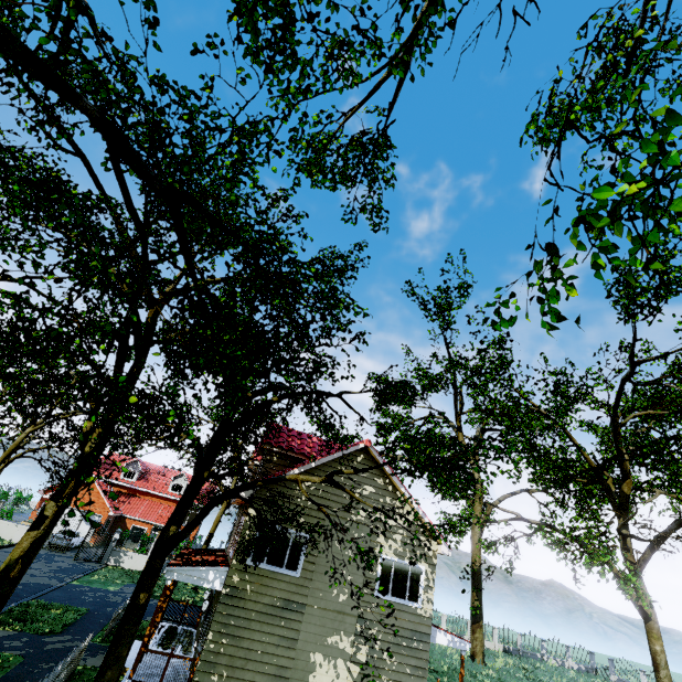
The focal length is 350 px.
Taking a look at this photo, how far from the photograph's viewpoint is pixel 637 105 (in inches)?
278

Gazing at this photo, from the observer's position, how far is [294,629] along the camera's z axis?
484 inches

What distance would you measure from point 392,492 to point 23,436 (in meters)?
27.4

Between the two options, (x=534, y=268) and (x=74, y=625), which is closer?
(x=534, y=268)

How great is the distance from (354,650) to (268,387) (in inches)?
383

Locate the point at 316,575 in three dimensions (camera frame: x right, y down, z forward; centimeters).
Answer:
(-92, 869, 1317)

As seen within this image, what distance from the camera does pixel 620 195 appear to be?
5.26m

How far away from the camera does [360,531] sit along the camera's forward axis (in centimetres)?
1428

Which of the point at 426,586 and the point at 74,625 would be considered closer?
the point at 426,586

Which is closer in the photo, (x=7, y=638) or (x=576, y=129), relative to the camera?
(x=576, y=129)

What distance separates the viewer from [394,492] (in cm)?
1535

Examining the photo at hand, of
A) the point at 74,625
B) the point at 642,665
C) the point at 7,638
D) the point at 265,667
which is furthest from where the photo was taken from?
the point at 642,665

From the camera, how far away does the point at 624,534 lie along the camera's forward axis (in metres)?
18.8

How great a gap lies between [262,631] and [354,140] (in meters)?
22.8

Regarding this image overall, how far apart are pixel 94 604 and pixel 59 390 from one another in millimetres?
11943

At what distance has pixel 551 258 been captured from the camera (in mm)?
7114

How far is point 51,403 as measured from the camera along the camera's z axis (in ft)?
92.1

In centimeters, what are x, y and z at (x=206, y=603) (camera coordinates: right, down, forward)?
(-531, 1037, 1407)

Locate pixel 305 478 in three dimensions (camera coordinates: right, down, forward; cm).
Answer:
(-90, 346, 892)

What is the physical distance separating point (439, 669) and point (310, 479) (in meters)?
25.1

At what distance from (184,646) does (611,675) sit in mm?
46380

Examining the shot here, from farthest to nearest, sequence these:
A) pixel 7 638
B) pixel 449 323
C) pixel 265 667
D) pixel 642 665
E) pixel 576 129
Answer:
pixel 642 665, pixel 449 323, pixel 7 638, pixel 265 667, pixel 576 129

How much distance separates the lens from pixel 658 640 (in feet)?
56.4
